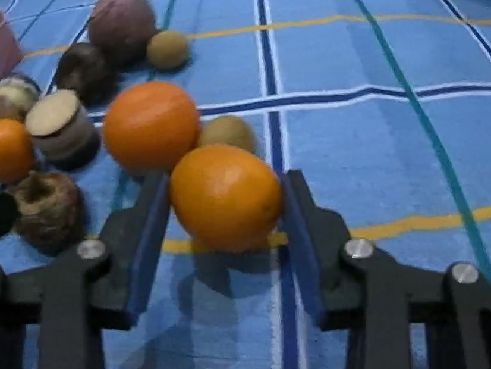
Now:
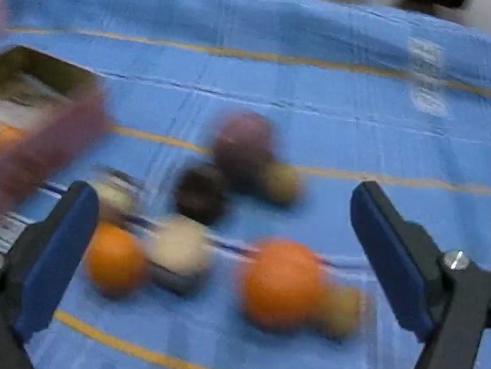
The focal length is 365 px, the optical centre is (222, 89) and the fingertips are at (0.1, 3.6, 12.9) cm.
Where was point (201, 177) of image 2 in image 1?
[79, 56]
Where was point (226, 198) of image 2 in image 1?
[118, 77]
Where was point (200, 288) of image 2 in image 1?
[91, 157]
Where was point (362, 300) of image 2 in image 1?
[248, 127]
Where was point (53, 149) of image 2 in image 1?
out of view
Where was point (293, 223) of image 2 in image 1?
[183, 81]
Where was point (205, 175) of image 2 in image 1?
[83, 54]
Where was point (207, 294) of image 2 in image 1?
[97, 159]
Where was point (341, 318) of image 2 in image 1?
[225, 144]
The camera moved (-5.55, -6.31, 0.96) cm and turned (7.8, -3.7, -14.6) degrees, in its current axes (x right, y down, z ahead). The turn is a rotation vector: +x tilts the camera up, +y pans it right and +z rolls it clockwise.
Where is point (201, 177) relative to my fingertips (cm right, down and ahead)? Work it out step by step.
In image 1: (79, 56)
Lens distortion: small
Corrected for the turn = (79, 56) rotated by (-7.8, 3.7, 14.6) degrees = (113, 74)
Parallax in y = 74 - 177 = -103 px
Pixels from centre = 74 - 89 = -15 px
Depth = (focal length * move down - pixels from centre * move ahead) / parallax = (365 * (-6.31) - (-15) * 0.96) / (-103) = (-2303.15 - (-14.4)) / (-103) = -2288.75 / (-103) = 22.2 cm
Right of the camera = (x - centre x) * depth / focal length = (201 - 222) * 22.2 / 365 = -1.3 cm
Down from the camera = (y - centre y) * depth / focal length = (177 - 89) * 22.2 / 365 = 5.4 cm
From the fingertips = (right, down, depth) - fingertips = (-1.3, 5.4, 22.2) - (0.1, 3.6, 12.9) = (-1.4, 1.8, 9.3) cm
Between the fingers? no
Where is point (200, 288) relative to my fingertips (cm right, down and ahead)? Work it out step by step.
In image 1: (91, 157)
Lens distortion: too large to triangulate
Depth by eye: about 17.4 cm
Right of the camera: about -1.2 cm
Down from the camera: about 10.6 cm
From the fingertips = (right, down, depth) - fingertips = (-1.2, 10.6, 17.4) - (0.1, 3.6, 12.9) = (-1.3, 7.0, 4.5) cm
Between the fingers? no
